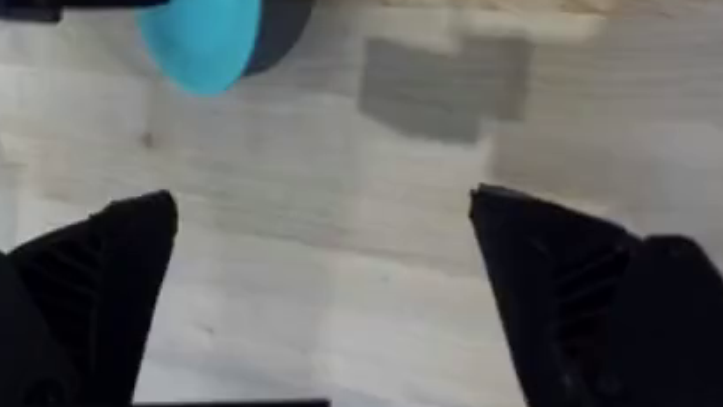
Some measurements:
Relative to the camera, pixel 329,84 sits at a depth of 33.3 centimetres.
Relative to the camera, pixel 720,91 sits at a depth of 27.9 centimetres.
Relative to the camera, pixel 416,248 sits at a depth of 35.3 centimetres.
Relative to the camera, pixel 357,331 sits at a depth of 38.7 centimetres.
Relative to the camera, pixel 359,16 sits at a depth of 31.5 centimetres.
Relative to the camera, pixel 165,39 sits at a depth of 33.6 centimetres.
